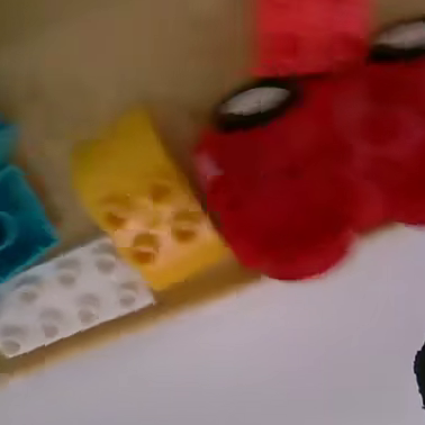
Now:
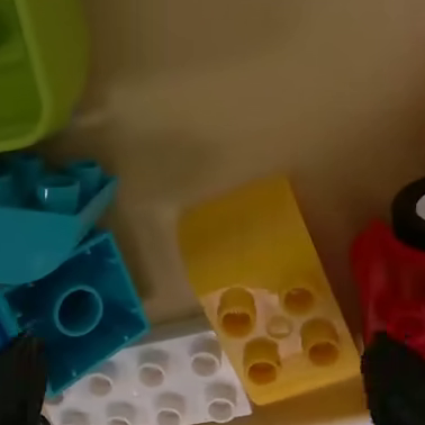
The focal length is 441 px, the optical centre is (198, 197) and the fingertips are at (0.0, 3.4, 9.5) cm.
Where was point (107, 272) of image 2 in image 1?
[13, 200]
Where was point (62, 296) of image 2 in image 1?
out of view
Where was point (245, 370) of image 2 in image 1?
[136, 261]
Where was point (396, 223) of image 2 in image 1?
[217, 121]
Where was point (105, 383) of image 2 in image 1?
[31, 296]
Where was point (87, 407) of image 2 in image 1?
[21, 320]
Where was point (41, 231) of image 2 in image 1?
out of view
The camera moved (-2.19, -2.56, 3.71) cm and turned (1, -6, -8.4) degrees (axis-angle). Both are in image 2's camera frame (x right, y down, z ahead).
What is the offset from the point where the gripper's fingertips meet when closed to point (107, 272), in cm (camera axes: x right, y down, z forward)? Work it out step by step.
In image 1: (13, 200)
Lens distortion: small
Corrected for the turn = (13, 200) rotated by (-1, 6, 8.4) degrees = (66, 185)
Shift in y = 185 - 272 = -87 px
Pixels from centre = 185 - 197 = -12 px
Depth = (focal length * move down - pixels from centre * move ahead) / shift = (441 * (-2.56) - (-12) * 3.71) / (-87) = (-1128.96 - (-44.52)) / (-87) = -1084.44 / (-87) = 12.5 cm
Right of the camera = (x - centre x) * depth / focal length = (107 - 198) * 12.5 / 441 = -2.6 cm
Down from the camera = (y - centre y) * depth / focal length = (272 - 197) * 12.5 / 441 = 2.1 cm
From the fingertips = (right, down, depth) - fingertips = (-2.6, 2.1, 12.5) - (0.0, 3.4, 9.5) = (-2.6, -1.3, 3.0) cm
Is that point where the fingertips would close? no
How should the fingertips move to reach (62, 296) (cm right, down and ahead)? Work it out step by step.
In image 1: out of view, so can't triangulate
Estimated depth ~ 11.4 cm
Right of the camera = (x - centre x) * depth / focal length = (62 - 198) * 11.4 / 441 = -3.5 cm
Down from the camera = (y - centre y) * depth / focal length = (296 - 197) * 11.4 / 441 = 2.6 cm
From the fingertips = (right, down, depth) - fingertips = (-3.5, 2.6, 11.4) - (0.0, 3.4, 9.5) = (-3.5, -0.8, 1.9) cm
Is that point where the fingertips would close? no
